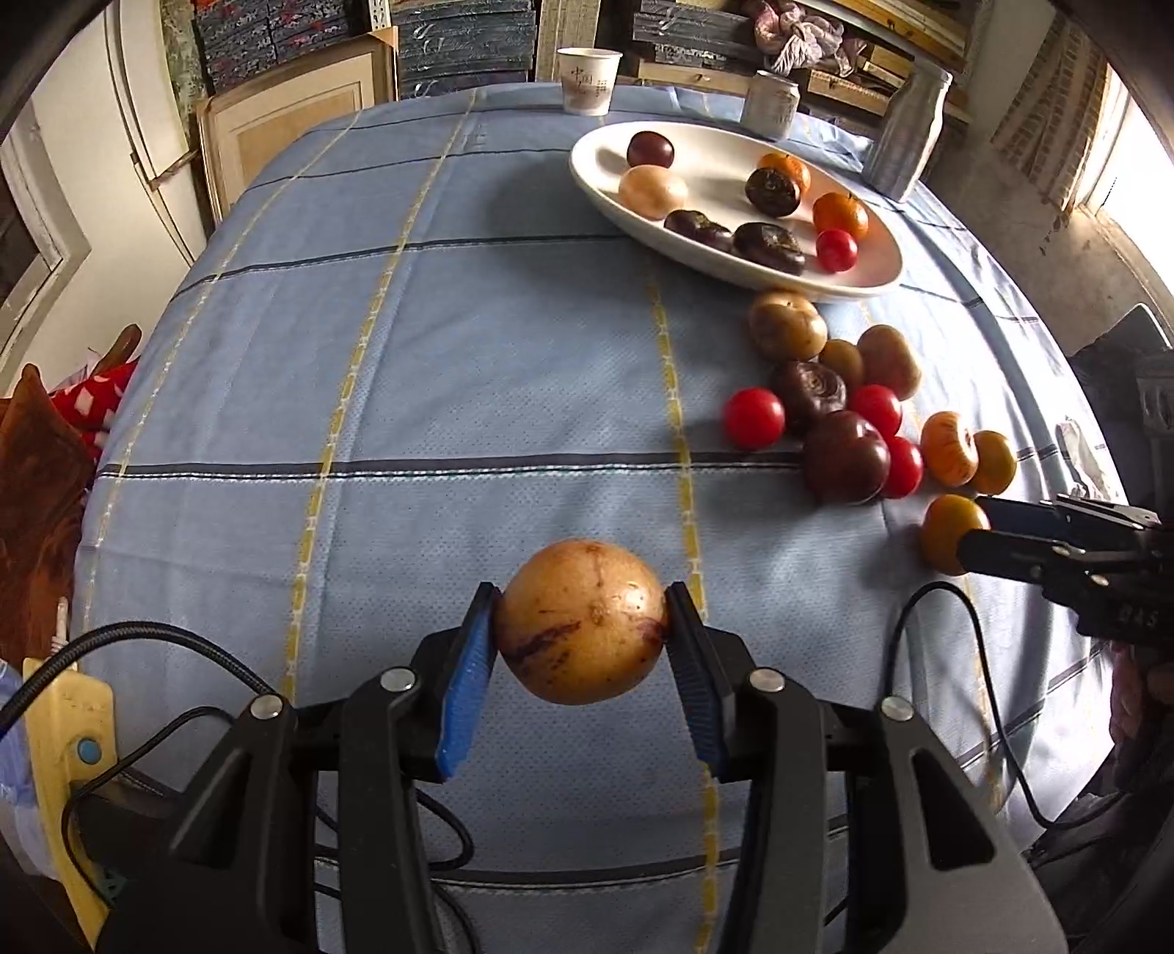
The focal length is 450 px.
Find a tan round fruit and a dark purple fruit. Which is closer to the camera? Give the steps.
Tan round fruit: pixel (580, 621), depth ≈ 9.8 cm
Dark purple fruit: pixel (650, 147), depth ≈ 26.8 cm
Depths: 9.8 < 26.8
Answer: tan round fruit
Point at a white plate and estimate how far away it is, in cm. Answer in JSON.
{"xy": [715, 160], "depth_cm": 31.7}
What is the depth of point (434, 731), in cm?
6.7
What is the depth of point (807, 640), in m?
0.155
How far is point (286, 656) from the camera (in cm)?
14.1
